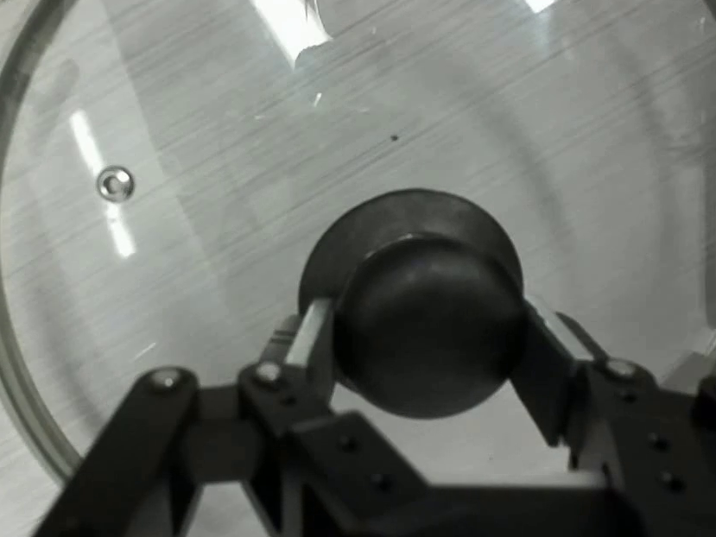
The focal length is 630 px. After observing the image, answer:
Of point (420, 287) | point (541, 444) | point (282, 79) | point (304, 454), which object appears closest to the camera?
point (304, 454)

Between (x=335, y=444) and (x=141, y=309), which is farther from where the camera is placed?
(x=141, y=309)

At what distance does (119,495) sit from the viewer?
0.09 metres

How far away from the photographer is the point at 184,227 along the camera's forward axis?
258 mm

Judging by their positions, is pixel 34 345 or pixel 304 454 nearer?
pixel 304 454

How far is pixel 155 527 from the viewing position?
83 millimetres

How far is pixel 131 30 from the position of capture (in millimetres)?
231

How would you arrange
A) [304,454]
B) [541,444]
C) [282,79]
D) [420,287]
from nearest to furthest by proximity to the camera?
[304,454] < [420,287] < [282,79] < [541,444]

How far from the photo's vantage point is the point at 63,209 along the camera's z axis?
247mm

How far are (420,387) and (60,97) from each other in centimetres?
17.8

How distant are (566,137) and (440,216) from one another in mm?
132

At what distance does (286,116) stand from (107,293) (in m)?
0.11

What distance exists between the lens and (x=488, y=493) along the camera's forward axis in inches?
3.78

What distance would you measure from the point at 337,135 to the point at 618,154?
0.397 feet

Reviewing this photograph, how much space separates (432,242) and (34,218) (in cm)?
17.5

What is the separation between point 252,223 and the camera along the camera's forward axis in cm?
26.2

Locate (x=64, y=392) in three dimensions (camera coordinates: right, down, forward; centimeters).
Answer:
(-13.0, 5.5, 27.2)

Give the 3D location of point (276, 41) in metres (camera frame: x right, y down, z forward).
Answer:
(-0.032, -0.087, 0.242)

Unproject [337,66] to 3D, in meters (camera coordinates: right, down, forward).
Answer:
(-0.008, -0.079, 0.249)

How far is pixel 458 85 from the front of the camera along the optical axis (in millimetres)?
259

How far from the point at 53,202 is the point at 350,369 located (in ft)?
0.52

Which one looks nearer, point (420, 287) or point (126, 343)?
point (420, 287)

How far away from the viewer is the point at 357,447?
9.5cm
